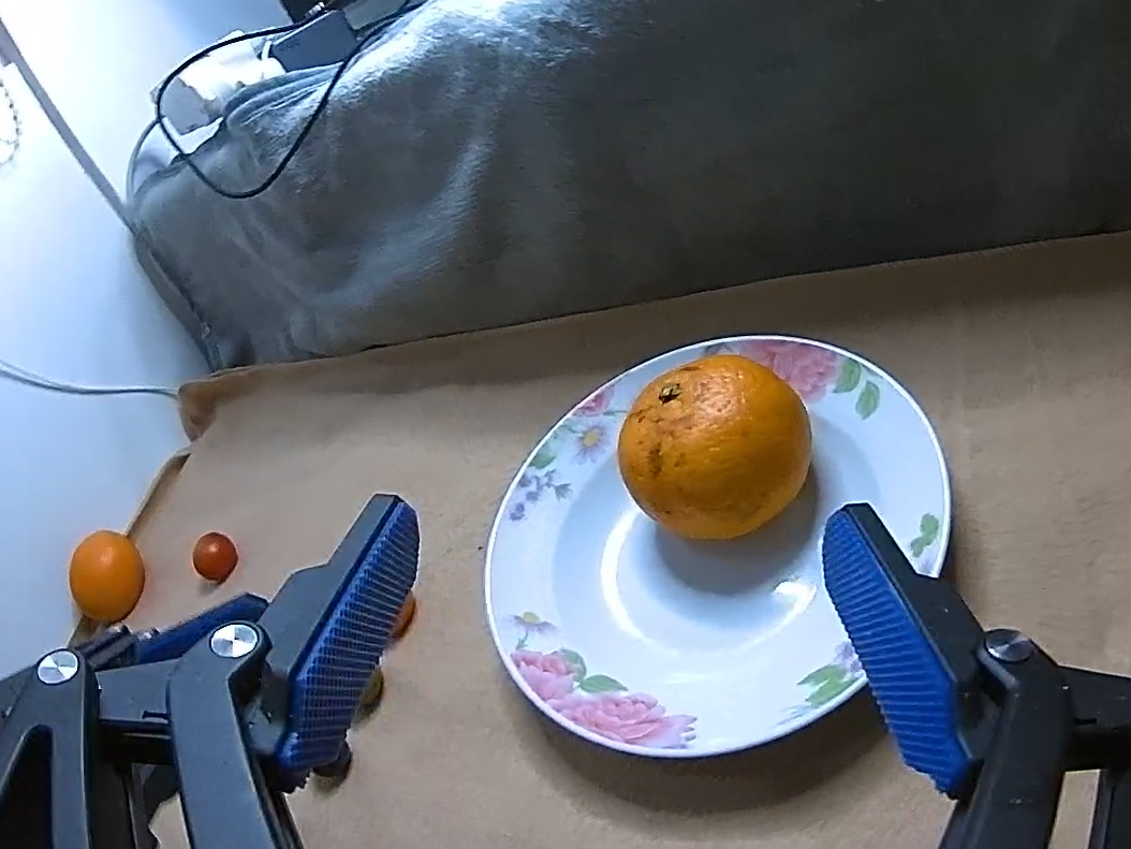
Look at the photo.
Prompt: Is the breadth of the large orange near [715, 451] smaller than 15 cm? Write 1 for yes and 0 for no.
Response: 1

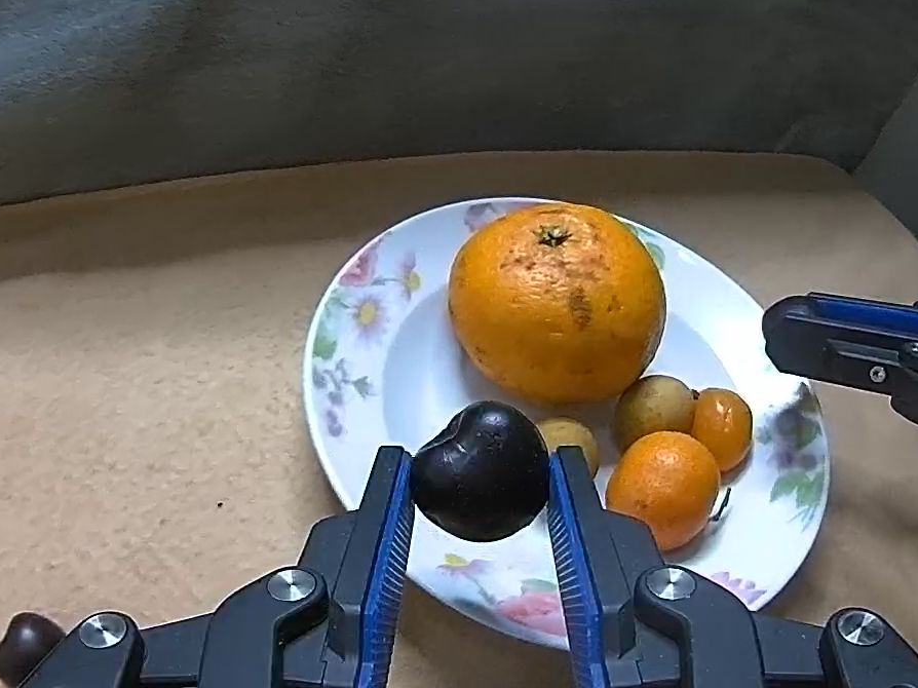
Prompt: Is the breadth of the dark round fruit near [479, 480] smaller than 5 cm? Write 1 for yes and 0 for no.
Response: 1

